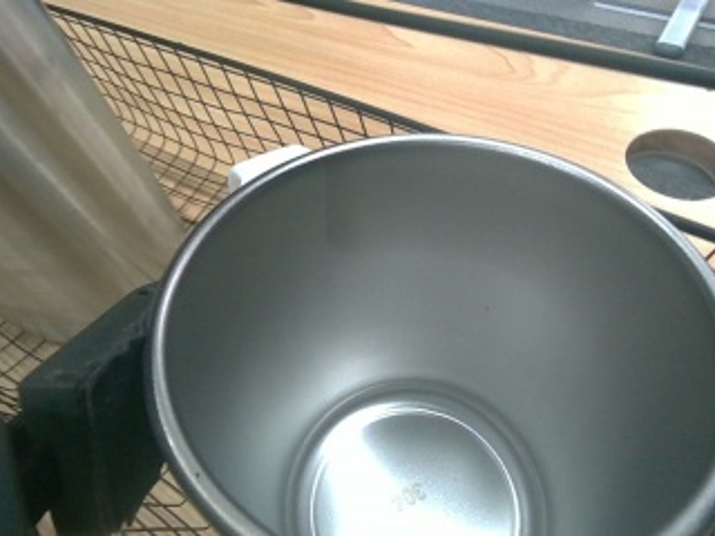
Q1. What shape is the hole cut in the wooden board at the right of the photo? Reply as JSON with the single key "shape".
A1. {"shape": "round"}

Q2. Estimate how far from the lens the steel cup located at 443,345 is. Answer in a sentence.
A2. Its depth is about 111 mm.

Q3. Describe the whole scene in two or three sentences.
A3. A shiny, empty metal cup fills most of the view, seen from above so that its inside and round base are visible. A dark gripper-like part touches its rim at the left. Behind it are black wire mesh, a light wooden board with a hole in it, and a greyish-beige surface at the upper left.

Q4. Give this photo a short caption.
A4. Looking down into an empty metal cup

